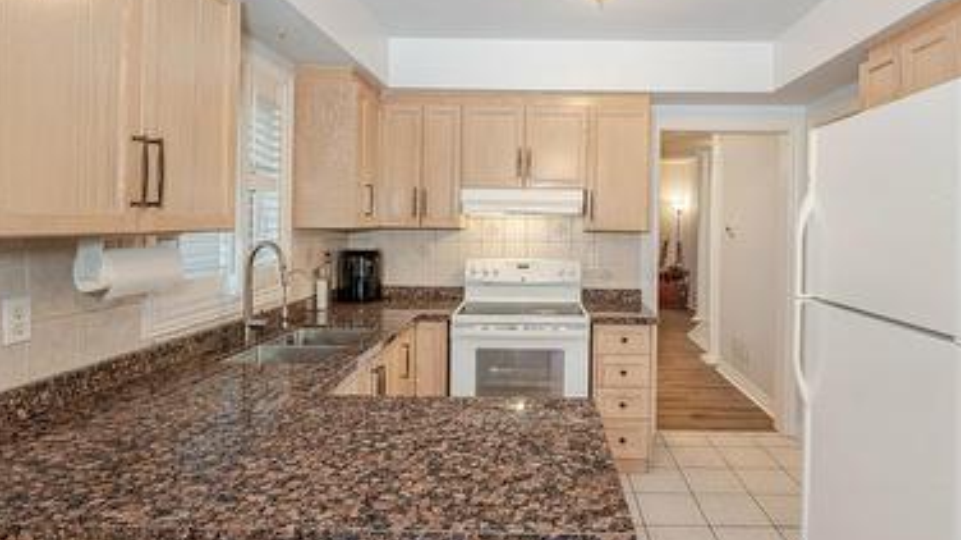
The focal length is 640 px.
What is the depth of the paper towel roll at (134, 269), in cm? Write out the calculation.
Endpoints: (72, 268), (184, 272)
Actual size ≈ 29.1 cm
Size in pixels = √((184 − 72)² + (272 − 268)²) = 112 px
Distance from the camera = focal length × actual size / size in pixels = 640 × 29.1 / 112 = 166.3 cm
